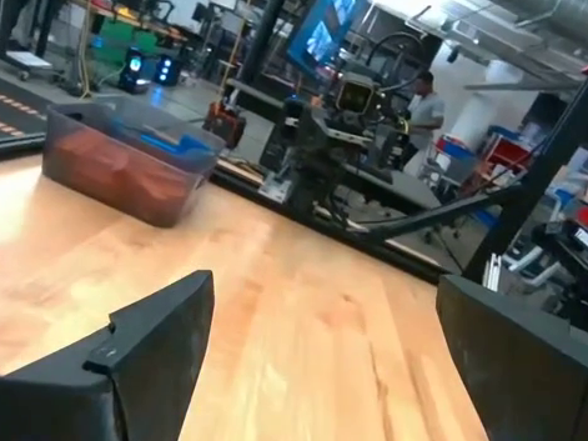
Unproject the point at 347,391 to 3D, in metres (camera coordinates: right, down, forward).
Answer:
(0.050, 0.160, 0.377)

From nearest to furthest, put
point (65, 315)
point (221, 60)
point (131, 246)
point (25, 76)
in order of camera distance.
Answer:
point (65, 315) → point (131, 246) → point (25, 76) → point (221, 60)

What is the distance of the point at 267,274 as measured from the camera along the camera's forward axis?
0.52 metres

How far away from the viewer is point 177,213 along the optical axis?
1.714ft

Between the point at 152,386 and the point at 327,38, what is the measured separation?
1.50 meters

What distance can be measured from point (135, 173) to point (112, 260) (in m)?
0.13

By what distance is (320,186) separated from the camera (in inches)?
29.61

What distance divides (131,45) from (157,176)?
4768 mm

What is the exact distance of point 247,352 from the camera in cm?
36.6

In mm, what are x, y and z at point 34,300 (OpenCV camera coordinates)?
(-203, 63, 313)

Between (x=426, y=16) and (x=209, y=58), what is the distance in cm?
269.4

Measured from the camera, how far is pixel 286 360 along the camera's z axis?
0.38 meters

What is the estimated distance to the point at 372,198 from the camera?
123.6cm

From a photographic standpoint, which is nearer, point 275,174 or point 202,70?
point 275,174

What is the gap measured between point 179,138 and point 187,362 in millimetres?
692

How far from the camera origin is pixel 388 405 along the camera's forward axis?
386mm

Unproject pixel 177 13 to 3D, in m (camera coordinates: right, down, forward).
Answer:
(-1.342, -2.394, 4.669)

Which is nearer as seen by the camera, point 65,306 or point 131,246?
point 65,306

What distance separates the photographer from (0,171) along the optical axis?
45.9cm

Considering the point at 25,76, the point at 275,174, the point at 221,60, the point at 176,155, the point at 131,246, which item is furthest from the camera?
the point at 221,60

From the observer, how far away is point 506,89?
4.93 m

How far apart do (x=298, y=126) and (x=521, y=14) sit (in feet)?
17.07

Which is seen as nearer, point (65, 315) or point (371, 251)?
point (65, 315)
